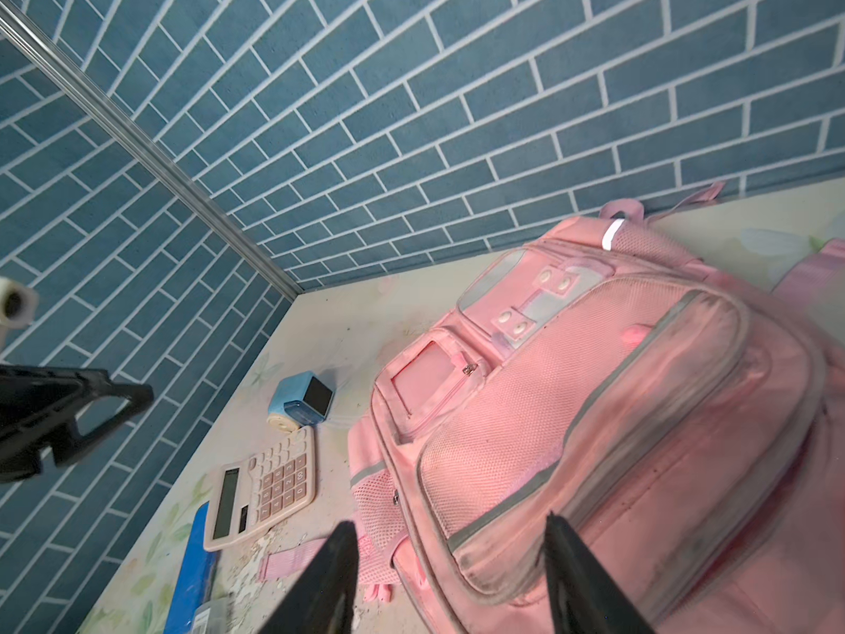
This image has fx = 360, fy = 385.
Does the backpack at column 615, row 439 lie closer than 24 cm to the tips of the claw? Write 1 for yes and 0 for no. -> 1
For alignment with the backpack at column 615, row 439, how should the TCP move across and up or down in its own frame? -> 9.2 cm right, 4.8 cm down
